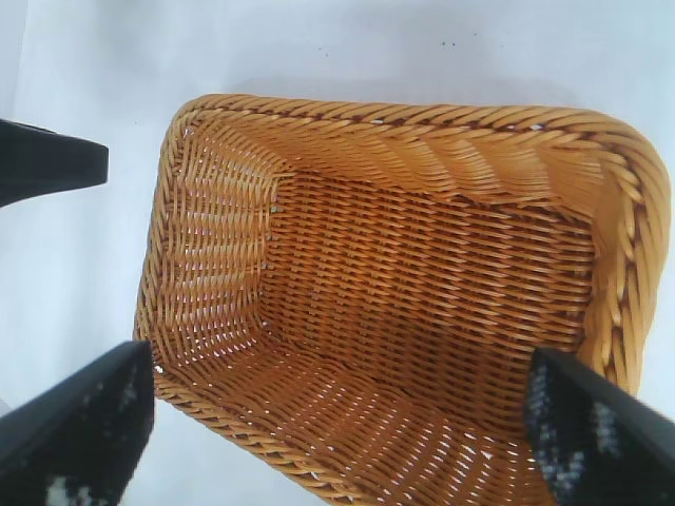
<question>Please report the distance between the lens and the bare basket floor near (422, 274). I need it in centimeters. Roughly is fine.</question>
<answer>31 centimeters</answer>
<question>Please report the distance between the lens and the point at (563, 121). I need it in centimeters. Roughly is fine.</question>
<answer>20 centimeters</answer>
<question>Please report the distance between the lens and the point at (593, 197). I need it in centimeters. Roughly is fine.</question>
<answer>23 centimeters</answer>
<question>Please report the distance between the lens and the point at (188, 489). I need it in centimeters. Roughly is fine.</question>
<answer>47 centimeters</answer>
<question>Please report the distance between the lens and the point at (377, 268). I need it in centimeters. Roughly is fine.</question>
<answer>33 centimeters</answer>
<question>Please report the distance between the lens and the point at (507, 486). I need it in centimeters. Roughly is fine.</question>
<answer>26 centimeters</answer>
